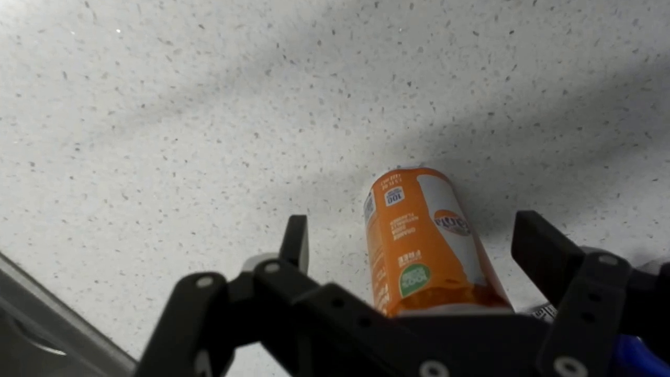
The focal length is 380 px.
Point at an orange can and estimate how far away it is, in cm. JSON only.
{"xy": [431, 268], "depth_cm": 15.4}
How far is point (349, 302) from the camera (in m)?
0.09
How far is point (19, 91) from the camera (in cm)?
20.0
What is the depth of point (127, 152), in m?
0.22
